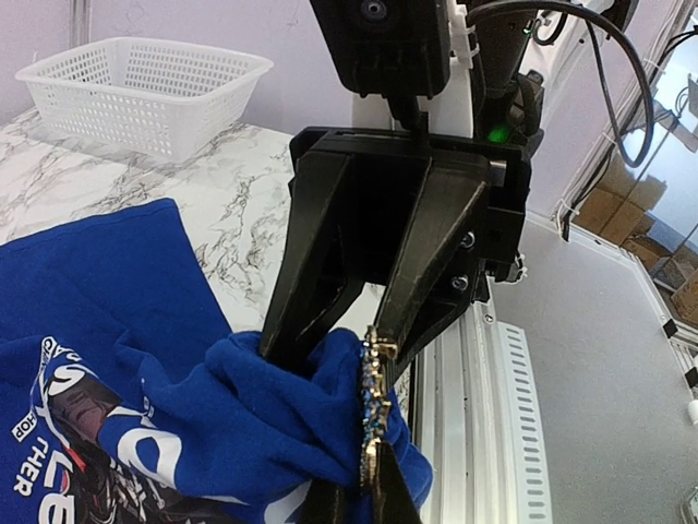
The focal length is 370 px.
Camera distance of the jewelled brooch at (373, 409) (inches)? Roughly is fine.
about 3 in
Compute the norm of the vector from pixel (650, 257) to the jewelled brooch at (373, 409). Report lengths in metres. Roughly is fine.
about 3.37 m
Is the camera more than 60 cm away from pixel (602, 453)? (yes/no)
no
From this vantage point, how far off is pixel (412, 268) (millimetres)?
about 98 mm
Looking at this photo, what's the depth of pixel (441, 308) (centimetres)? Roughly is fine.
about 13 cm
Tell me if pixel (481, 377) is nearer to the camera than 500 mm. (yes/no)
yes
